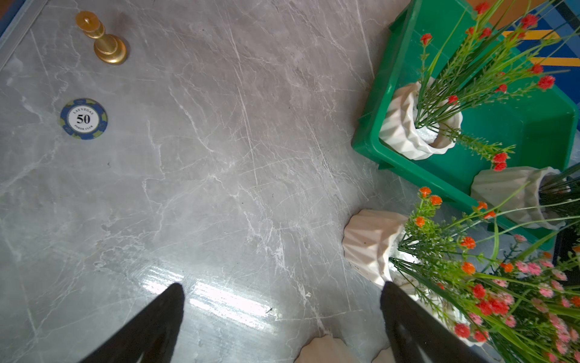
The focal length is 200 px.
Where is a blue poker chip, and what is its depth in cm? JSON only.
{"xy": [83, 115], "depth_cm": 21.3}
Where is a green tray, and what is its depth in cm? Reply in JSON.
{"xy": [506, 122], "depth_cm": 39.1}
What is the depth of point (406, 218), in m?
0.24
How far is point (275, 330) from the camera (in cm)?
26.3
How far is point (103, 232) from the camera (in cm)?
21.7
